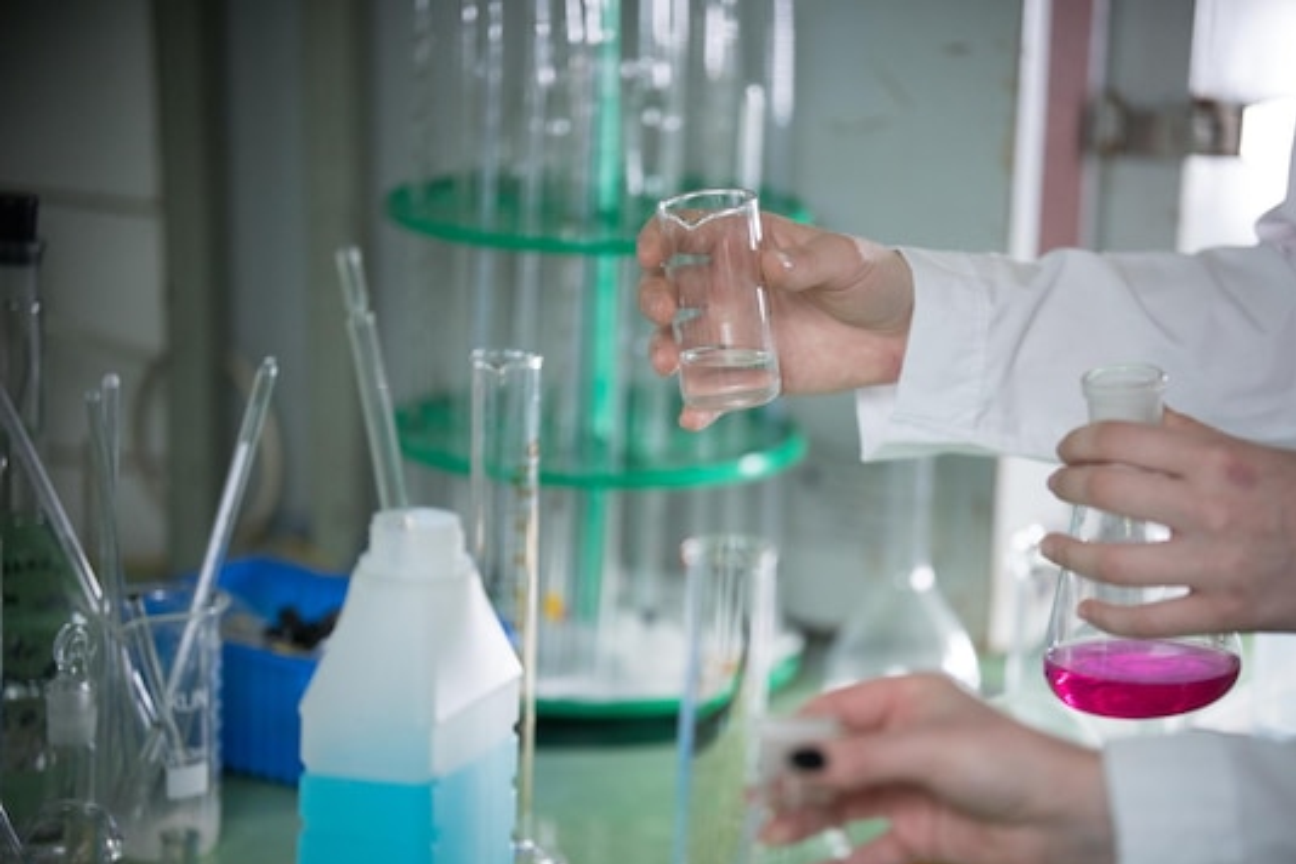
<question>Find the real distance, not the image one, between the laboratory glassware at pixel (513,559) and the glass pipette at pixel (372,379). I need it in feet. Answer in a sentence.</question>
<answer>The straight-line distance between the laboratory glassware at pixel (513,559) and the glass pipette at pixel (372,379) is 0.4 feet.</answer>
